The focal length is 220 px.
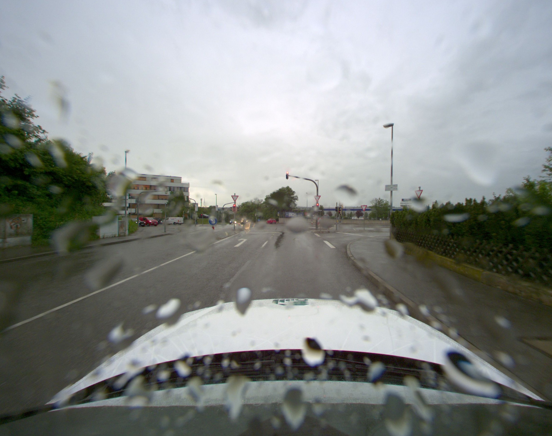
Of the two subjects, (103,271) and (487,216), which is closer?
(487,216)

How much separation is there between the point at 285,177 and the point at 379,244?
1529cm

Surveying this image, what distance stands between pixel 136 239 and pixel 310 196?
48.8 ft

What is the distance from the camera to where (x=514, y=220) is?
4.04m

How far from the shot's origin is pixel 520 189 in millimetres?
8797

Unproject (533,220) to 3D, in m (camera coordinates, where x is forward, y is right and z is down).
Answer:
(3.60, 4.49, 0.05)

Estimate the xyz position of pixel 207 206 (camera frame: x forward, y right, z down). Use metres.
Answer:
(16.22, -4.88, -0.82)

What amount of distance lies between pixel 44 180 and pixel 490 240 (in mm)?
22869

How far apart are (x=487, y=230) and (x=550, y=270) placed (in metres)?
1.28

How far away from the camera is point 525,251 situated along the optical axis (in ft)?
12.5

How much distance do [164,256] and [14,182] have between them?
11636 mm

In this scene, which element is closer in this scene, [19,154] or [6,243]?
[6,243]

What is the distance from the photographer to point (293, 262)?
7372 millimetres

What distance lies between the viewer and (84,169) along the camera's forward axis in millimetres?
19010

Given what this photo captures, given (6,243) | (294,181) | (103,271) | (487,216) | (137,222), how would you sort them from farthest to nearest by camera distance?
(137,222) → (294,181) → (6,243) → (103,271) → (487,216)

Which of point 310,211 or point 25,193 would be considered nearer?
point 25,193

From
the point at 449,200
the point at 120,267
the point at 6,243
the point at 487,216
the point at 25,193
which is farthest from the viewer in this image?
the point at 25,193

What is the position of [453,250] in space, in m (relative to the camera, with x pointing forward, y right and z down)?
(5.32, 4.47, 0.81)

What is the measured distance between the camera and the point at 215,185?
2468cm

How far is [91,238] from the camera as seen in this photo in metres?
15.4

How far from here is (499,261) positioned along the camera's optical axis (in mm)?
3976

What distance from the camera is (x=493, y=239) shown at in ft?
14.2

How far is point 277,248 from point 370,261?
4.81 m
